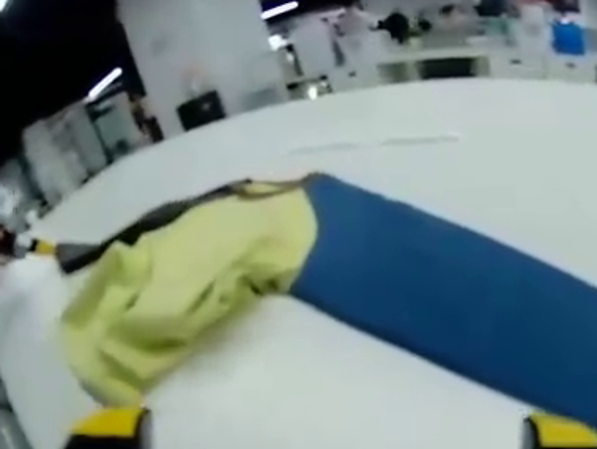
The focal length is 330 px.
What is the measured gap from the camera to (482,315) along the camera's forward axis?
0.174m

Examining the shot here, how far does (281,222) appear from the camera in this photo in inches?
13.58

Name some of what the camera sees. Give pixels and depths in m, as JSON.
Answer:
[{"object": "dark strip", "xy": [150, 219], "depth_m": 0.478}, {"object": "blue rectangular template", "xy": [489, 303], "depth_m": 0.180}]

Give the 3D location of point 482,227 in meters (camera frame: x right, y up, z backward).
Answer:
(0.153, 0.000, -0.247)

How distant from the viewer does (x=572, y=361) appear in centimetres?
12.1

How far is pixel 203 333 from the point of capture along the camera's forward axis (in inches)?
9.59

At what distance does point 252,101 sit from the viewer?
9.544 feet

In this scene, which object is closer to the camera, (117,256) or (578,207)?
(578,207)

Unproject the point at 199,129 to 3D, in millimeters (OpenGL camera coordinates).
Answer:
(-447, 429, -1400)

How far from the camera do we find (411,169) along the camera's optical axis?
1.265ft

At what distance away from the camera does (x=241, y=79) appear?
2.890m

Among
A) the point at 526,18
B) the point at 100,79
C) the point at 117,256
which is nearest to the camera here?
the point at 117,256

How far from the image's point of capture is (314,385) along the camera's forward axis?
174 mm

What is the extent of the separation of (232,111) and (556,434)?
3.052 metres

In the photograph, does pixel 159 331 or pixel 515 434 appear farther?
pixel 159 331

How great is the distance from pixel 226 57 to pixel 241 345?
9.980ft

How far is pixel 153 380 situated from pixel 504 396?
233mm

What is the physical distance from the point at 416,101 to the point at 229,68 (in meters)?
2.513
